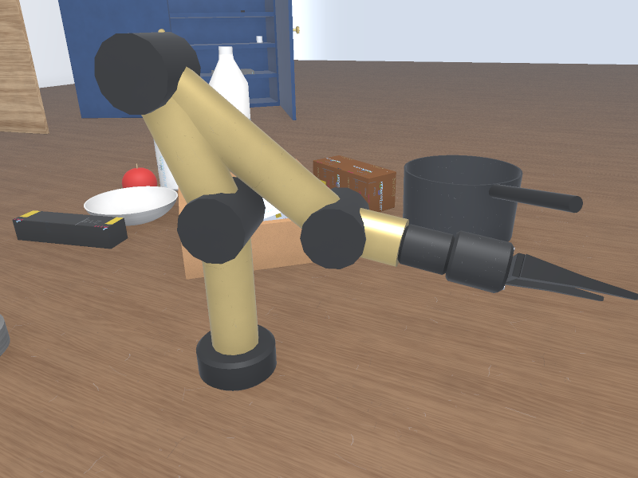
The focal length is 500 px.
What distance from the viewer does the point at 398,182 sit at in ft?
3.951

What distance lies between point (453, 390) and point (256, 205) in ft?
0.909

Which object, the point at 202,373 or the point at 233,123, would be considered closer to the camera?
the point at 233,123

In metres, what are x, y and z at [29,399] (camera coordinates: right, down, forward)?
(-0.299, 0.166, 0.520)

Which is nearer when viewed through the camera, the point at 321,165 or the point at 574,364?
the point at 574,364

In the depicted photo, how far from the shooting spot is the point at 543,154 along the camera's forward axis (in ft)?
4.689

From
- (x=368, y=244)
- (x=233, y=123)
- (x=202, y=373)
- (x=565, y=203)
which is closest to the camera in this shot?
(x=233, y=123)

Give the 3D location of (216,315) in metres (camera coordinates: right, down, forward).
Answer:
(-0.104, 0.078, 0.511)

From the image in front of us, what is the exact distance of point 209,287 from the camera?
1.647 ft

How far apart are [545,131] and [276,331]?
145.9 centimetres

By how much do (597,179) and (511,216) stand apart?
0.502m

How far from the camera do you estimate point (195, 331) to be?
631 mm

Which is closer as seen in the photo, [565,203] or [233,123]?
[233,123]

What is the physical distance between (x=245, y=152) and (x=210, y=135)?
3.4 centimetres

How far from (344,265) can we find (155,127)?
0.220m

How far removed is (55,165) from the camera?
142.2 cm

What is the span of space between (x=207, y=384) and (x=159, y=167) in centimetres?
75.3

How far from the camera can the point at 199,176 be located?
454 mm

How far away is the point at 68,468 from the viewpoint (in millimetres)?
436

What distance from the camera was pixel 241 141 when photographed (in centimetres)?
45.8

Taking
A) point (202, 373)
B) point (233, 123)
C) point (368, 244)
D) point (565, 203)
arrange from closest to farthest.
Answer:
point (233, 123) < point (368, 244) < point (202, 373) < point (565, 203)

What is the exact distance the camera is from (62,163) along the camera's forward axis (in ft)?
4.716

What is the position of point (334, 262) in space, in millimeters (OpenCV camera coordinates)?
(16, 24, 505)
